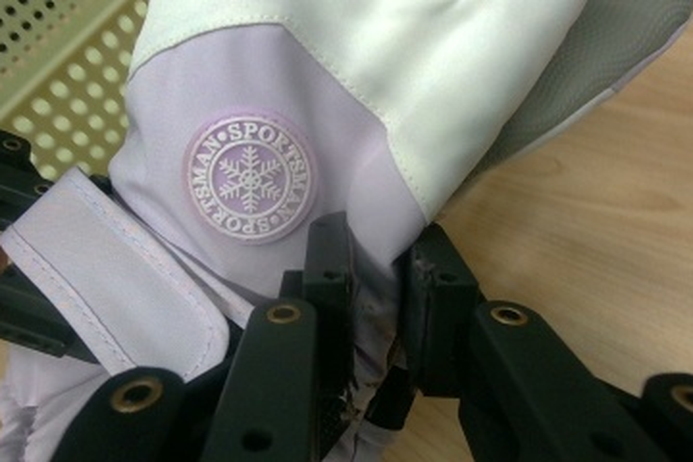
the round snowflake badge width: 25 millimetres
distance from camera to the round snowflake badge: 83 millimetres
